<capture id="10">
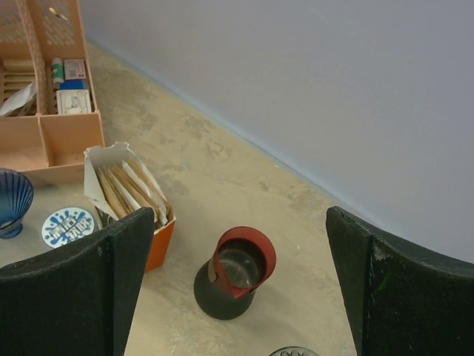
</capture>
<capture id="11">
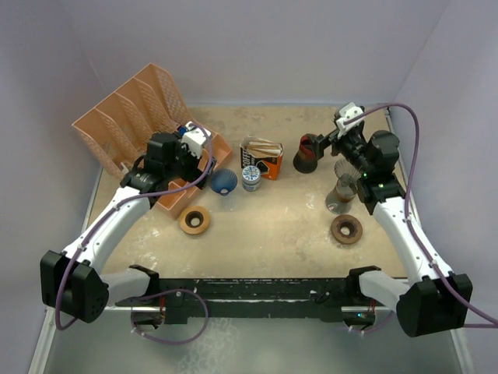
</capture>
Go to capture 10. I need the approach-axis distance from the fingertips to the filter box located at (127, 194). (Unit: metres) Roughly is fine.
0.13
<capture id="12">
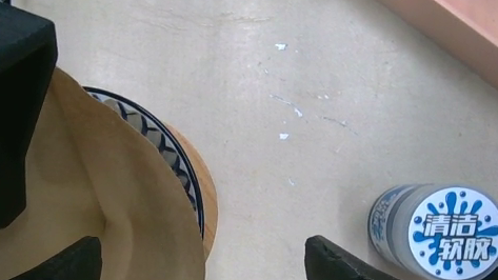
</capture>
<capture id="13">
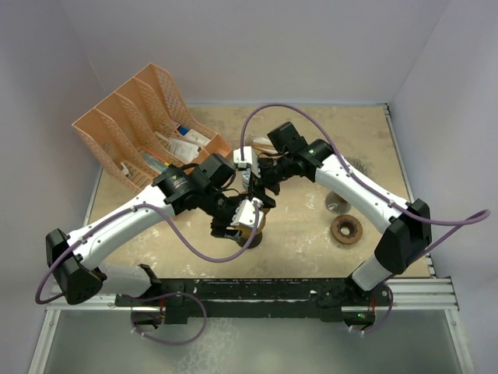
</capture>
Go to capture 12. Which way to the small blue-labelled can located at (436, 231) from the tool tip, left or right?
right
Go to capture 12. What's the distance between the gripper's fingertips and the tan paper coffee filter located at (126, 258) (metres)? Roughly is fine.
0.03
